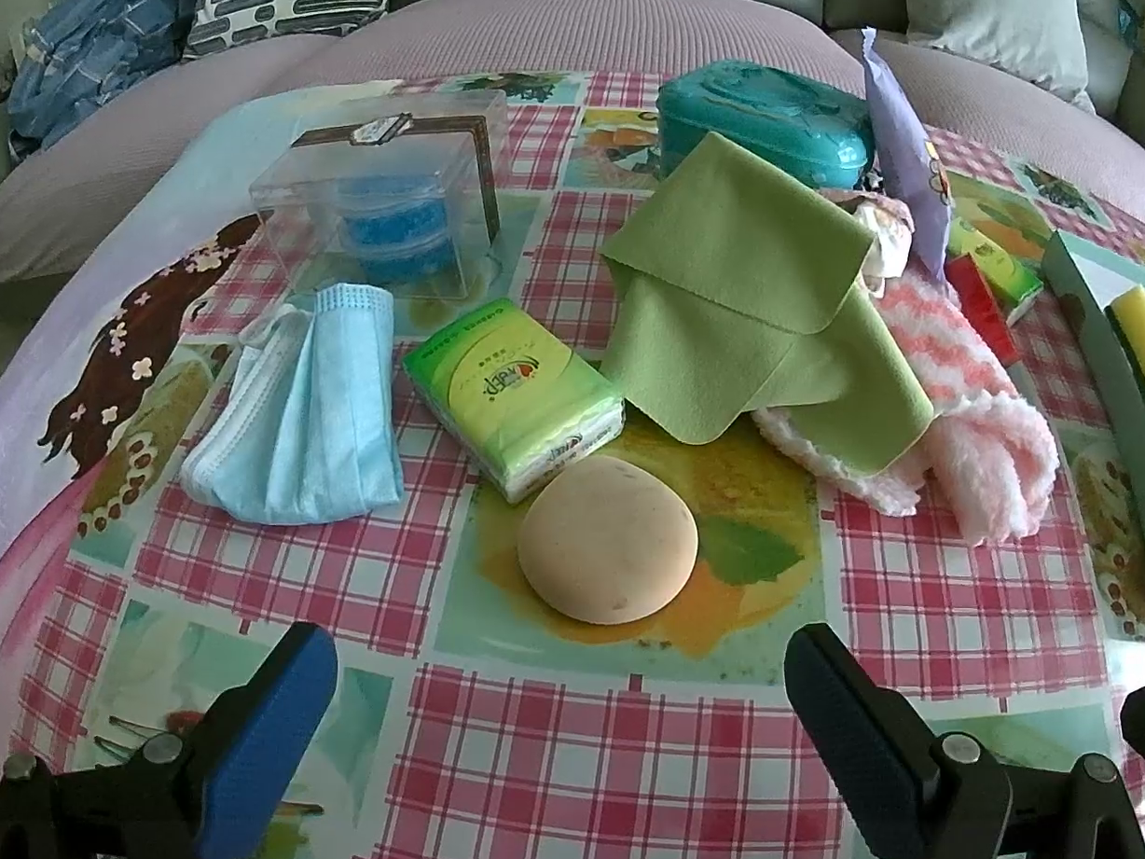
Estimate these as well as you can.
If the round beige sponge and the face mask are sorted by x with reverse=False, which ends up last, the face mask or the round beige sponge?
the round beige sponge
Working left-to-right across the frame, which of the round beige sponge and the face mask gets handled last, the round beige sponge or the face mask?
the round beige sponge
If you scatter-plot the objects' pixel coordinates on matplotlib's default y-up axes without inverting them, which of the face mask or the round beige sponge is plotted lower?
the face mask
